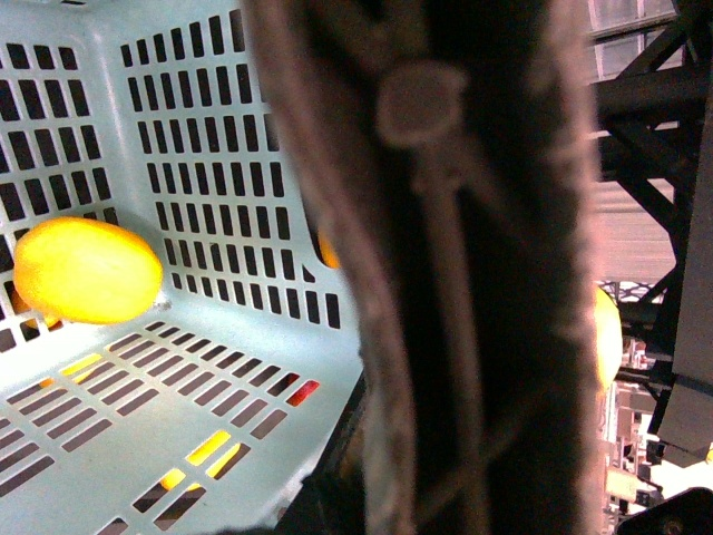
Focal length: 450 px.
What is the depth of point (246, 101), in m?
0.249
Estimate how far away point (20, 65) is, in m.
0.245
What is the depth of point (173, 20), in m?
0.248
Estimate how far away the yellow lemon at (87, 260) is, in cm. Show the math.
True size ≈ 6.2 cm
Edge pixels: (86, 219), (90, 323)
Size in the image = √((90 - 86)² + (323 - 219)²) = 104 px
Distance from the camera = focal length × true size / size in the image = 450 × 6.2 / 104 = 26.8 cm
